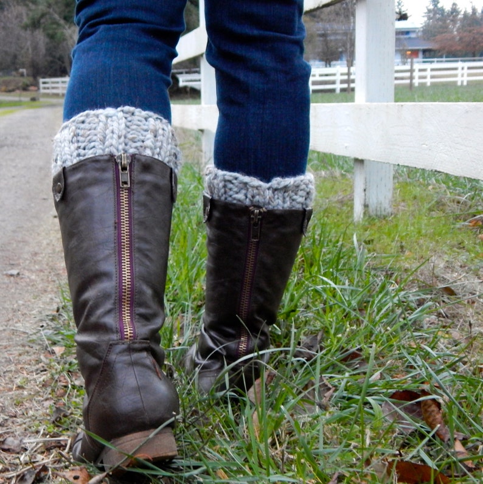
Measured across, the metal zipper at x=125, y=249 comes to 14 millimetres.
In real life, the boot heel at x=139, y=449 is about 83 millimetres long.
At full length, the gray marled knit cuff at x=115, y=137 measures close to 139 millimetres.
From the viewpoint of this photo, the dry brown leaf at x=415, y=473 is 1095 millimetres away.
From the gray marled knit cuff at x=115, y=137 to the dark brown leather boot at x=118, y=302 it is 189 millimetres.
